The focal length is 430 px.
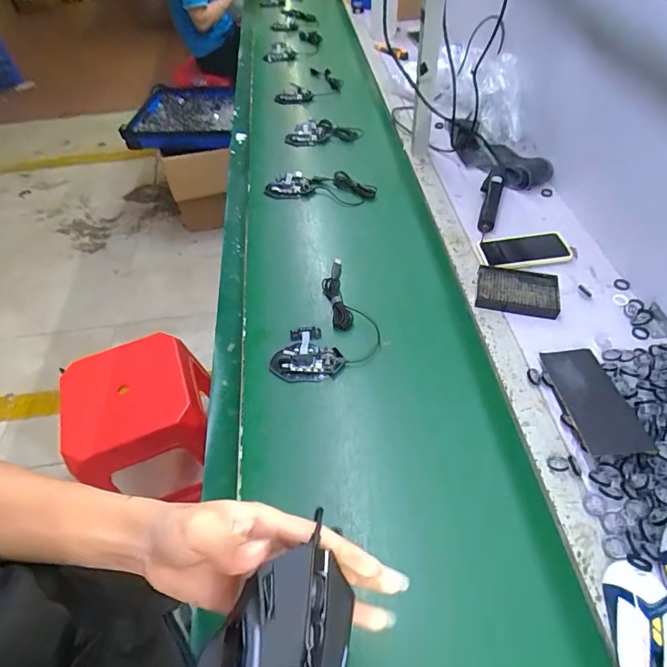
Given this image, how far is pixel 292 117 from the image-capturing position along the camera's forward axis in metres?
1.21

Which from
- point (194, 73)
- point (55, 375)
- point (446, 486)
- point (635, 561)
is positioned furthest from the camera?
point (194, 73)

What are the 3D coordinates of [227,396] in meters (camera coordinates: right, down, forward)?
(-0.164, 0.096, 0.661)

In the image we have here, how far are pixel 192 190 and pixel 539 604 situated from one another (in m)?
1.72

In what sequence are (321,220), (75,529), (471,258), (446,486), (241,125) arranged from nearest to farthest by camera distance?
(75,529) < (446,486) < (471,258) < (321,220) < (241,125)

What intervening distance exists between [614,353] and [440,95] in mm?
869

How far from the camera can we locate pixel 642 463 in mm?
545

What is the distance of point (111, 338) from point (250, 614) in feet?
5.47

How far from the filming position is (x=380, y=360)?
0.71m

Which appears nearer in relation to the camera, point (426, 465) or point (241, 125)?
point (426, 465)

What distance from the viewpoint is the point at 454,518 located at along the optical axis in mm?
638

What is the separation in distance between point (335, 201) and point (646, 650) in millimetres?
863

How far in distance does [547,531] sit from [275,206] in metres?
0.82

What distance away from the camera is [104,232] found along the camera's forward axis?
2.02m

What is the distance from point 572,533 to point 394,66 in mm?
1110

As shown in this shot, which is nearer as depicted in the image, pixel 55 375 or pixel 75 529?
pixel 75 529

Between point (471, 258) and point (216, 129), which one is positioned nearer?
point (471, 258)

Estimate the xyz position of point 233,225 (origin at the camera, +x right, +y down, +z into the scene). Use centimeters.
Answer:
(-21.1, -22.7, 90.5)

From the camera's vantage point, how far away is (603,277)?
775mm

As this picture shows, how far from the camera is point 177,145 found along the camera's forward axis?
5.513 feet

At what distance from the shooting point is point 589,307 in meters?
0.73

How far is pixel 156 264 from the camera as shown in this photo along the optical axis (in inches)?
73.68

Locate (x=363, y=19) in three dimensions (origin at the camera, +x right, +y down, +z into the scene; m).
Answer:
(0.096, -1.008, 1.379)
